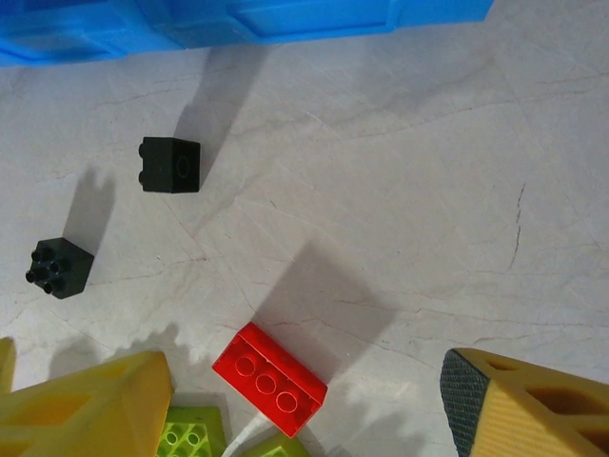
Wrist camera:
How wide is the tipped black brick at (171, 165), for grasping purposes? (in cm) 3.4 cm
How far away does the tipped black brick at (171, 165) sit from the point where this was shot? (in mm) 210 mm
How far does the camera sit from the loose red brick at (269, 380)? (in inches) 8.7 in
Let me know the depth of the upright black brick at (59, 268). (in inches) 9.8 in
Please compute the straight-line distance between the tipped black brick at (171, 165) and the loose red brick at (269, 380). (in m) 0.137 m
